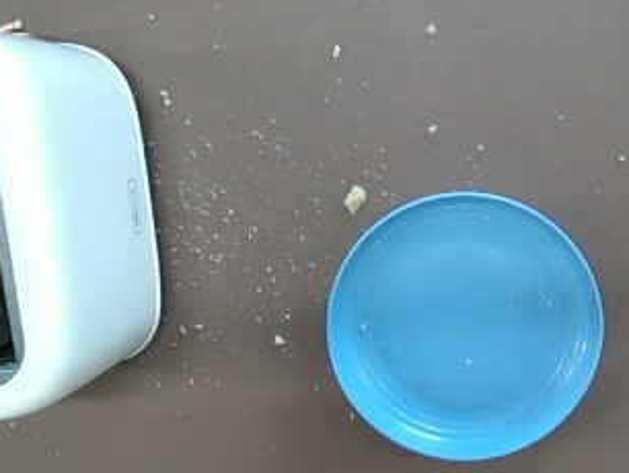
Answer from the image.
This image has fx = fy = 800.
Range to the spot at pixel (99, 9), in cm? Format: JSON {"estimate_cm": 59.9}
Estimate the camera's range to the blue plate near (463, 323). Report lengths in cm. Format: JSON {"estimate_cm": 57.9}
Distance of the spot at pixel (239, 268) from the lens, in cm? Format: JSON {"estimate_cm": 60.8}
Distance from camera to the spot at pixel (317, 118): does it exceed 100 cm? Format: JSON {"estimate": false}
